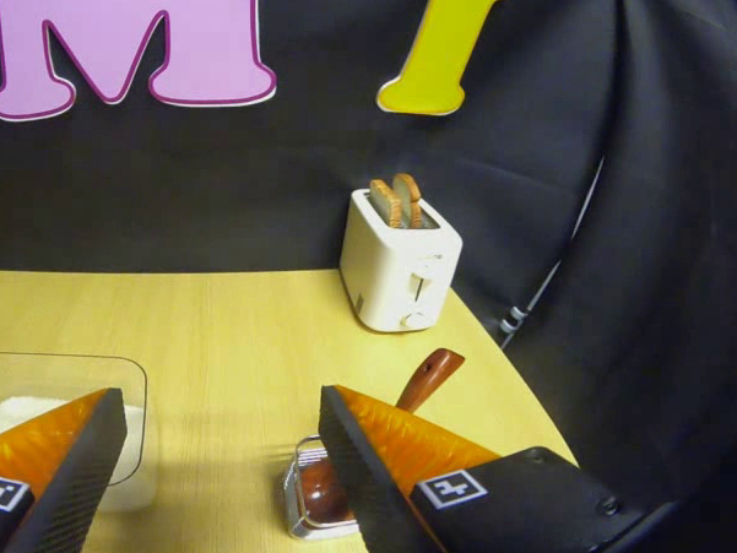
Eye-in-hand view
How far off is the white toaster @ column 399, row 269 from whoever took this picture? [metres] 0.522 m
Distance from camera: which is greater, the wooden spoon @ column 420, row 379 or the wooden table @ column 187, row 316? the wooden table
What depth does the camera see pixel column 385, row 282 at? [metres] 0.538 m
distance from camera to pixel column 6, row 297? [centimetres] 44.3 cm
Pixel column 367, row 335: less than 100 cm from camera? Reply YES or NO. YES
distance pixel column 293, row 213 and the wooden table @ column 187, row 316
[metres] 0.248 m
